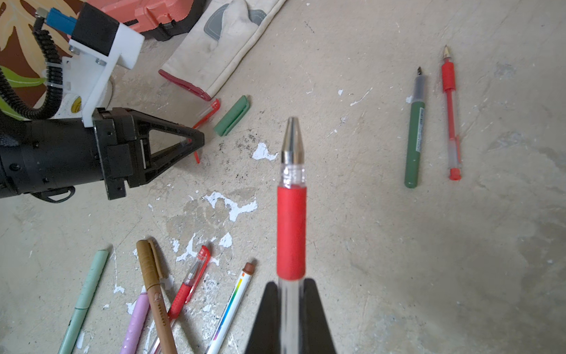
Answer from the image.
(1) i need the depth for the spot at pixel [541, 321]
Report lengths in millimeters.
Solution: 158 millimeters.
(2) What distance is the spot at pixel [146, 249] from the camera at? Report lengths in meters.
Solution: 0.261 meters.
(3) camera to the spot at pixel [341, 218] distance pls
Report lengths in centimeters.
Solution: 21.8 centimeters.
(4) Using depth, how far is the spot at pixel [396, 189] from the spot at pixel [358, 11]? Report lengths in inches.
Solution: 9.1 inches.
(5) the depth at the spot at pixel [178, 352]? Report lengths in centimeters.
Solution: 22.5 centimeters.
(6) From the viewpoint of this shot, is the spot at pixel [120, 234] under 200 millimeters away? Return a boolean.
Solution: False
